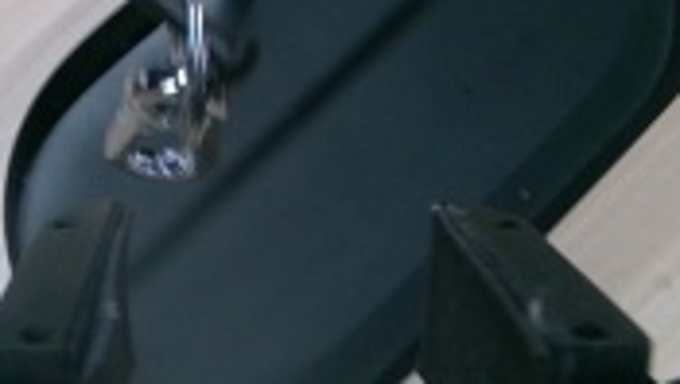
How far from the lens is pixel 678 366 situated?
0.328 metres

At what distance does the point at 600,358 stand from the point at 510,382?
10mm

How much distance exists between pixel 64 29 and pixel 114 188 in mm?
64

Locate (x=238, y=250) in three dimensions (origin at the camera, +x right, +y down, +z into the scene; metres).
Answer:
(-0.036, 0.021, 0.297)

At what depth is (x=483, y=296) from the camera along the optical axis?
0.090m

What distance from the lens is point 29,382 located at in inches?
2.72

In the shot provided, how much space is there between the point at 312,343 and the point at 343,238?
39 millimetres

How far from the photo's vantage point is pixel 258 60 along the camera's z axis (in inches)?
12.31

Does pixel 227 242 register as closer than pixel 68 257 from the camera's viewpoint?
No

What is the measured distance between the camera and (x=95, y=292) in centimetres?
8.2

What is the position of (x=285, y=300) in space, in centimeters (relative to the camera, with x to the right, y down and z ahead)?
(-2.0, 3.8, 29.8)

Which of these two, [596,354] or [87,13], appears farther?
[87,13]

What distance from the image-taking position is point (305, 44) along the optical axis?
319mm

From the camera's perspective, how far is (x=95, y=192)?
0.287 meters

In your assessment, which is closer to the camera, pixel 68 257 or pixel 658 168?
pixel 68 257

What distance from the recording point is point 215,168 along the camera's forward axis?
300 millimetres

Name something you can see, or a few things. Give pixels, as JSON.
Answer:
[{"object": "keyring", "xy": [176, 102]}]
